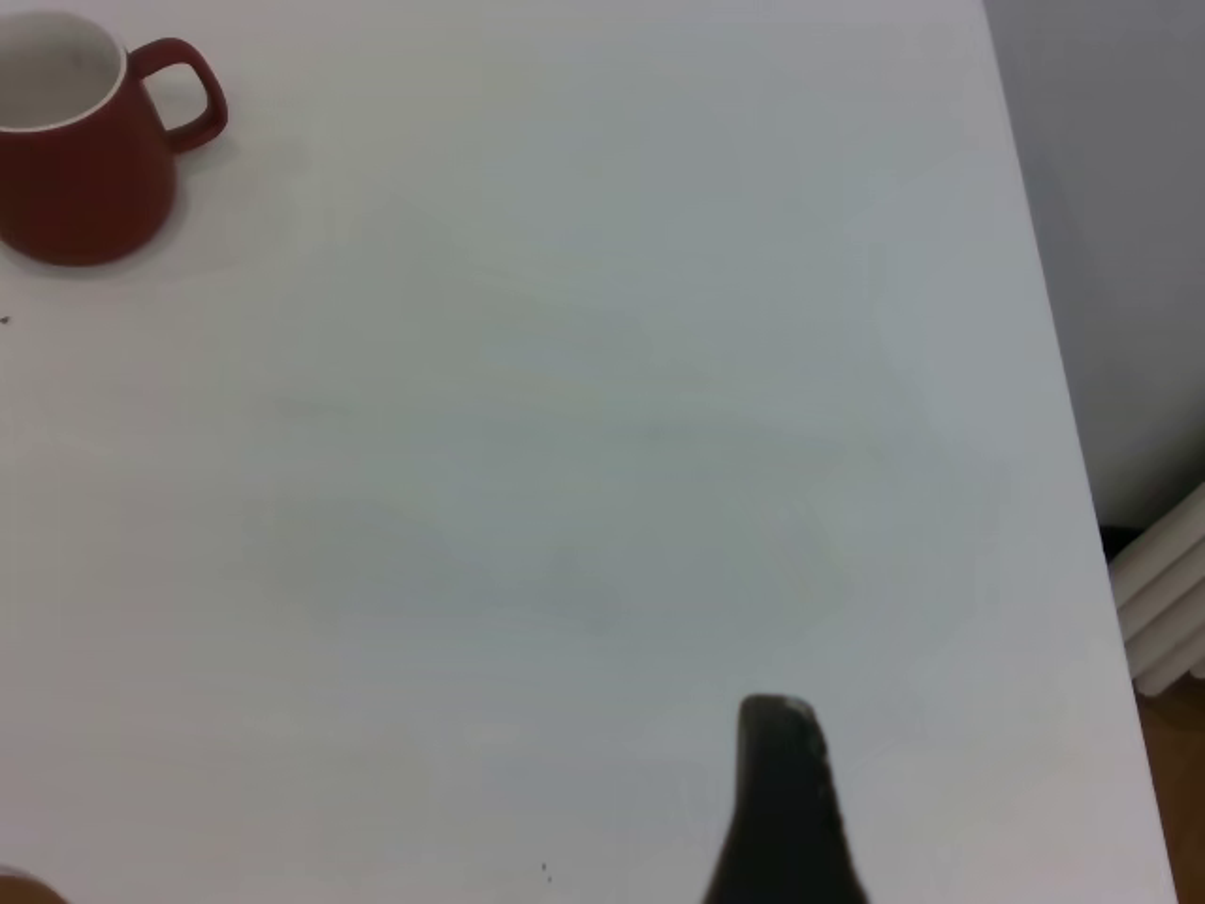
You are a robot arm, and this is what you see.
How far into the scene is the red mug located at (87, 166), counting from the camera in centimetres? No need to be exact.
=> 50
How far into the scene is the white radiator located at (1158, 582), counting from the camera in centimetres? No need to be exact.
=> 130
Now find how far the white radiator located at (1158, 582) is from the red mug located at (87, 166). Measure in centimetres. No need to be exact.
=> 120
